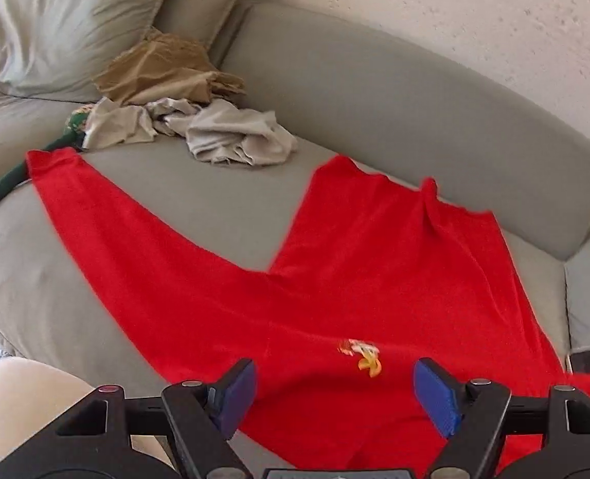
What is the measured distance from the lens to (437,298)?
0.442m

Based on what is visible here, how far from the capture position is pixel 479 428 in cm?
6.5

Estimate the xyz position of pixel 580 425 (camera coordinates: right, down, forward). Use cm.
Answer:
(6.3, 4.1, 6.0)

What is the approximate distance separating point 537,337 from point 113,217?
1.775 feet

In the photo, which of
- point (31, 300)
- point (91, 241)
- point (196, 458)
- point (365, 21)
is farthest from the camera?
point (365, 21)

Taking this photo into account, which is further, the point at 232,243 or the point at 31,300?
the point at 232,243

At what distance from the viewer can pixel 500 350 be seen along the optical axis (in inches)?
15.04

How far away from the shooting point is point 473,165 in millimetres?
668

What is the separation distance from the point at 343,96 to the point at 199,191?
392 mm

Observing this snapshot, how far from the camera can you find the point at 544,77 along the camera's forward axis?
65.0cm

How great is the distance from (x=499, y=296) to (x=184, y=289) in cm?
41.1

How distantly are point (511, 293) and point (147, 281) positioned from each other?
0.472 metres

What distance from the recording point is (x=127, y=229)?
0.386 m

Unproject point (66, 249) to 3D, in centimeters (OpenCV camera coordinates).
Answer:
(-23.6, 0.5, 34.1)

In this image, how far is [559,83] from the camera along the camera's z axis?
2.088ft

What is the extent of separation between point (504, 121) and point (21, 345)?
820 mm

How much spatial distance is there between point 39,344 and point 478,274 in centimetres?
54.4

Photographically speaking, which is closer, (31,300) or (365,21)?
(31,300)

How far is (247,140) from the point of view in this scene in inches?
23.89

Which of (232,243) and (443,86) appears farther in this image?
(443,86)

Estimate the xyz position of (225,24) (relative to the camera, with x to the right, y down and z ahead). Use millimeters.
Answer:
(-177, -507, 790)

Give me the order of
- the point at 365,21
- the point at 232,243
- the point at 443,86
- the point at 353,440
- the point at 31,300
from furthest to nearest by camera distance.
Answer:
the point at 365,21
the point at 443,86
the point at 232,243
the point at 31,300
the point at 353,440

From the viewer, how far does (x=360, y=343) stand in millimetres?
332
